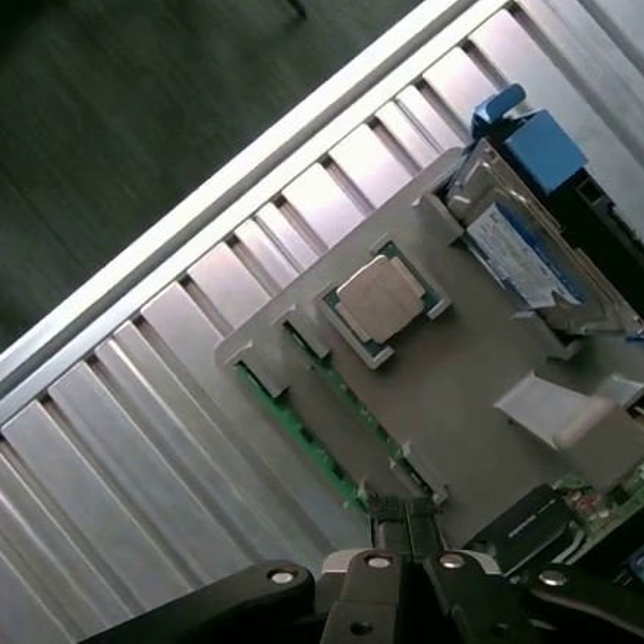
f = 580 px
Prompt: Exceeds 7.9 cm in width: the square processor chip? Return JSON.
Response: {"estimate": false}

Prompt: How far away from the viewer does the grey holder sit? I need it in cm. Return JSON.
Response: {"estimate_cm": 36.3}

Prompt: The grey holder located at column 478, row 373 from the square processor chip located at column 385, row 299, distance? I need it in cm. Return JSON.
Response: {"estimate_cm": 7.6}

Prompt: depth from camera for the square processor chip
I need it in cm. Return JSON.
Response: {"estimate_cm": 35.0}

